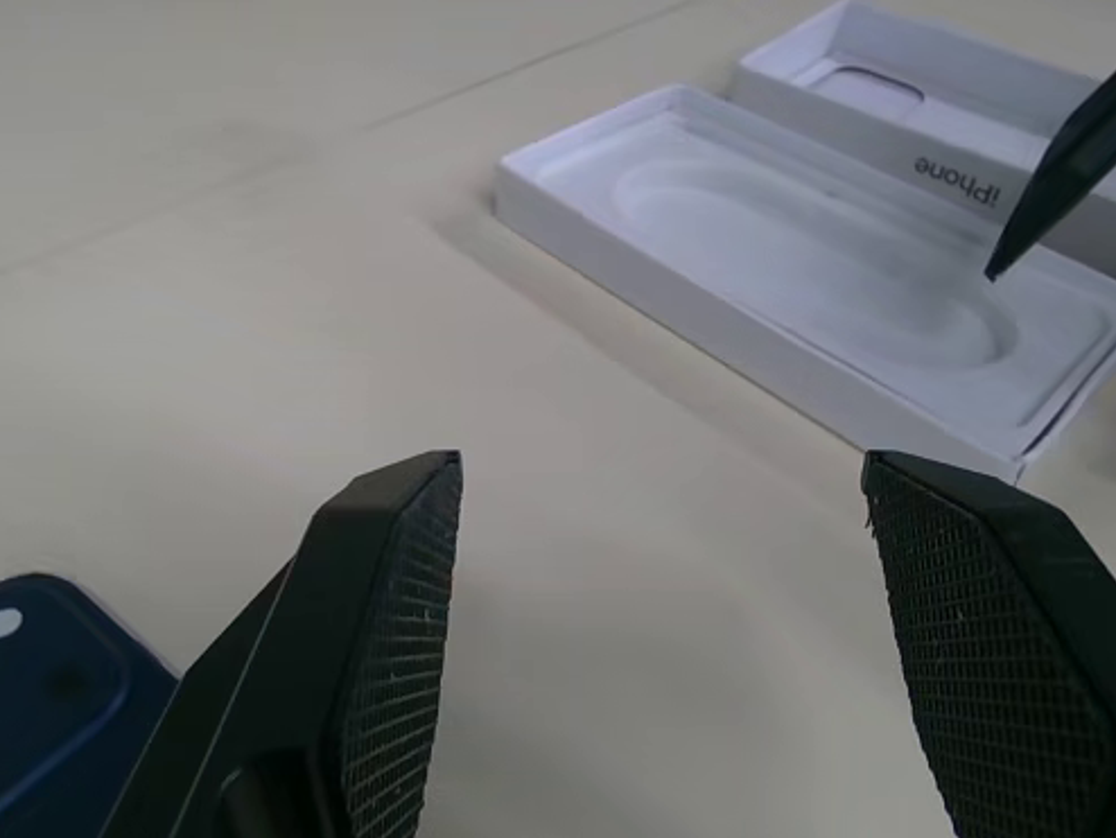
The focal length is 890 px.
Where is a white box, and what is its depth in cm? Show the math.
Position in the image: (812, 269)
Endpoints: (532, 147), (1079, 407)
Size in the image = √((1079 - 532)² + (407 - 147)²) = 606 px
True size ≈ 17.2 cm
Depth = focal length · true size / size in the image = 890 · 17.2 / 606 = 25.3 cm
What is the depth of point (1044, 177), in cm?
22.2
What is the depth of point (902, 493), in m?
0.093
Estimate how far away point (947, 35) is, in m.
0.337
